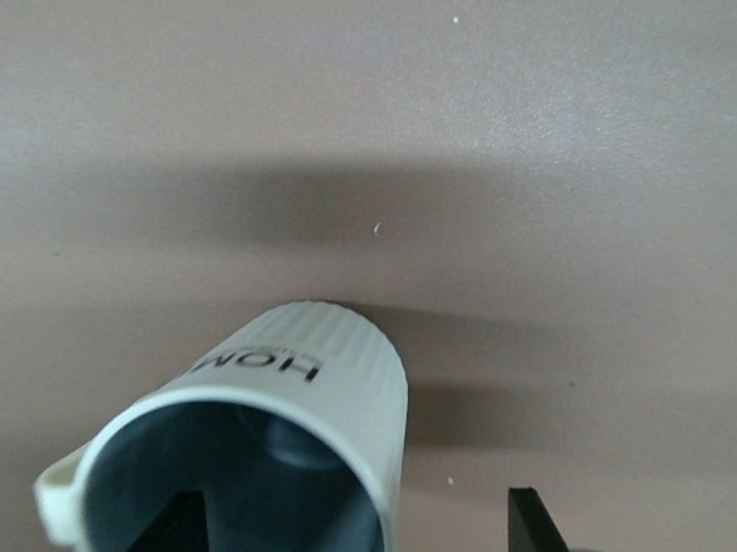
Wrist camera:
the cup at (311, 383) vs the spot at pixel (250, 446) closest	The cup at (311, 383)
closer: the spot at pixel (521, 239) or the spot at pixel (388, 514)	The spot at pixel (388, 514)
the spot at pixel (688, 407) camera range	8.5 inches
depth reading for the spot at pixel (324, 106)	8.3 inches
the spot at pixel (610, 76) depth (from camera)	7.7 inches
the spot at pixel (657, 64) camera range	7.5 inches
